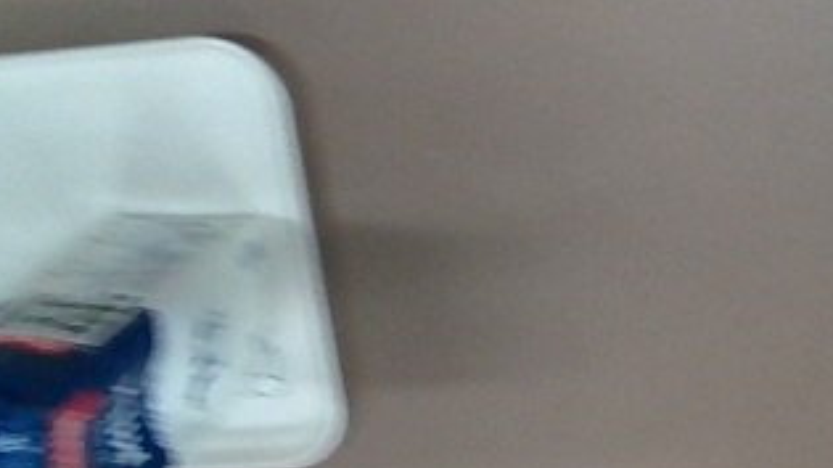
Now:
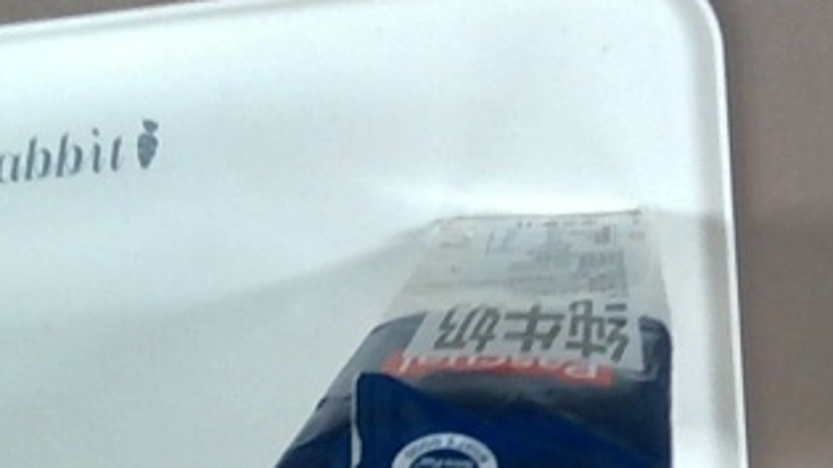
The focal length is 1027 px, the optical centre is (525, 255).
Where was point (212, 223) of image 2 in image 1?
out of view
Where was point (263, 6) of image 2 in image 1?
out of view
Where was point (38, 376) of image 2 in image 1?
out of view
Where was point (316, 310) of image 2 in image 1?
[29, 277]
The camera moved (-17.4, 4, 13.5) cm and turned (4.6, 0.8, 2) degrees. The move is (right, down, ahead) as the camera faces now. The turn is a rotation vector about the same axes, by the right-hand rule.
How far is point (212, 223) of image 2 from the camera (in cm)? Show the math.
In image 1: out of view, so can't triangulate
Depth by eye ≈ 34.4 cm
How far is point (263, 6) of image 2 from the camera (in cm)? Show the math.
In image 1: out of view, so can't triangulate
Depth by eye ≈ 32.6 cm
